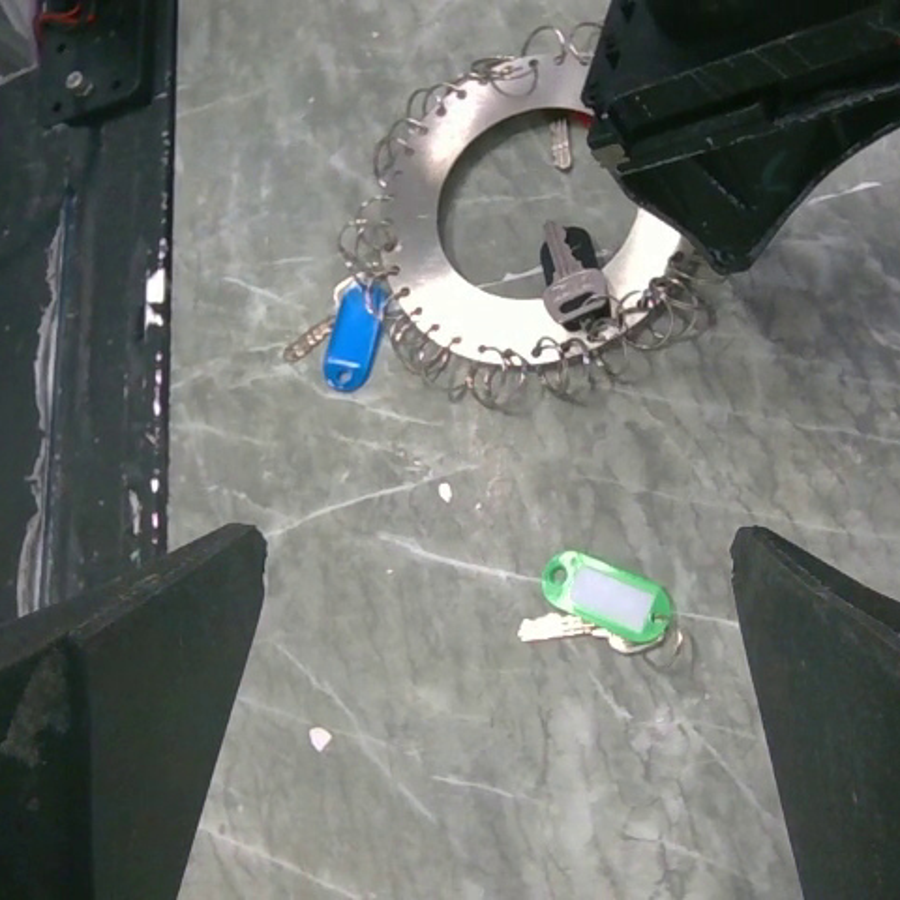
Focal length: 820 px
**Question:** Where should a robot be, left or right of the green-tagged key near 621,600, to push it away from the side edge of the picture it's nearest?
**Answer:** right

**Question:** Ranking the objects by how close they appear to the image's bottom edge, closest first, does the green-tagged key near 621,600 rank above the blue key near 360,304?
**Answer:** yes

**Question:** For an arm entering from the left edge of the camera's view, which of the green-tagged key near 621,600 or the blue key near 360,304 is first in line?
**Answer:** the blue key

